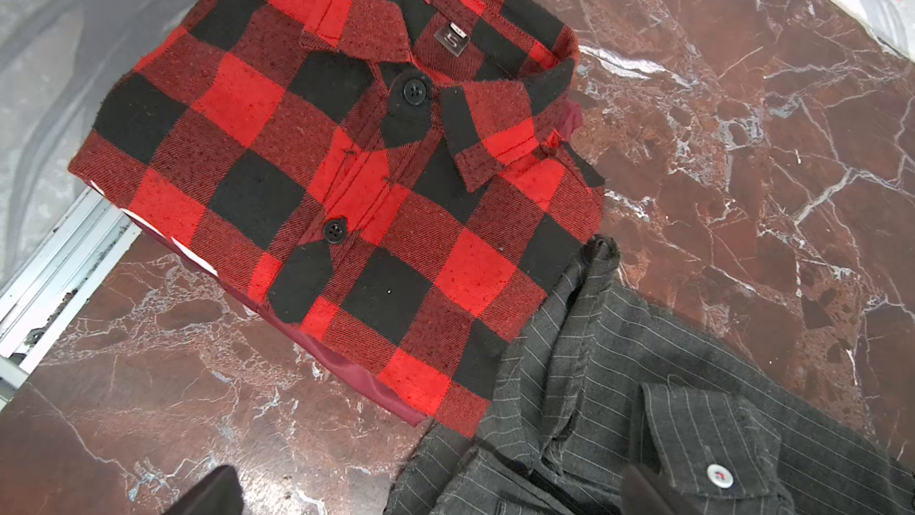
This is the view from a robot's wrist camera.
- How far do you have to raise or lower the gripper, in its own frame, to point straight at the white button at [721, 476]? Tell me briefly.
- Move the gripper 99 mm down.
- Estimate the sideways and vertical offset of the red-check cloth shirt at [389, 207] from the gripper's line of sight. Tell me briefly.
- Roughly 21 mm to the left and 20 mm up.
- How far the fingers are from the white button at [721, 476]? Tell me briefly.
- Roughly 202 mm.
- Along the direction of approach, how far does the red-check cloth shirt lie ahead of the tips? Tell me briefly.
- Close to 147 mm.
